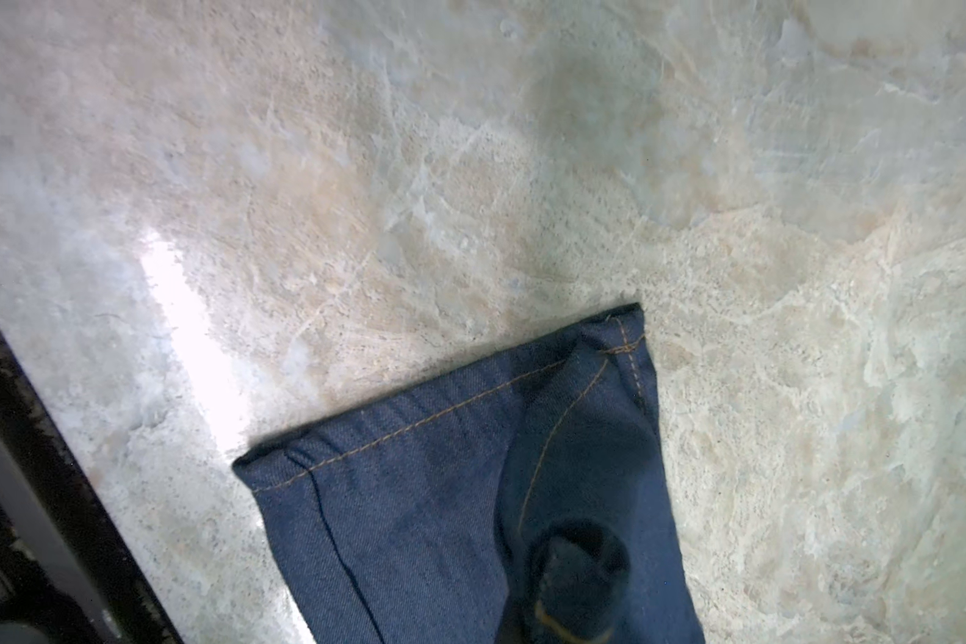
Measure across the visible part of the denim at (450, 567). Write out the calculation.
True size ≈ 17.5 cm
Edge pixels: (296, 602), (672, 519)
Size in pixels = √((672 − 296)² + (602 − 519)²) = 385 px
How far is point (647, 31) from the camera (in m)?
0.148
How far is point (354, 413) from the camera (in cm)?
14.6
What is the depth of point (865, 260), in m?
0.219
